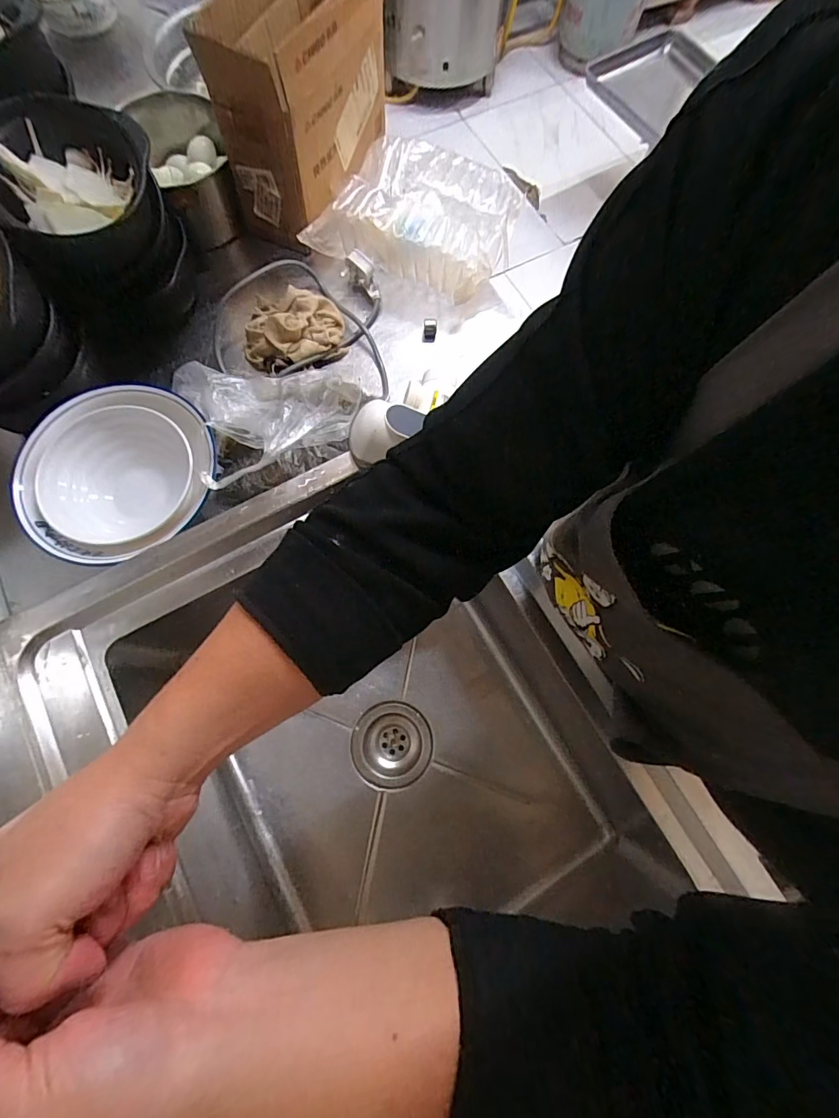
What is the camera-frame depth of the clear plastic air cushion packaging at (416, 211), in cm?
68.4
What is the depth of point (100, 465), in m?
0.507
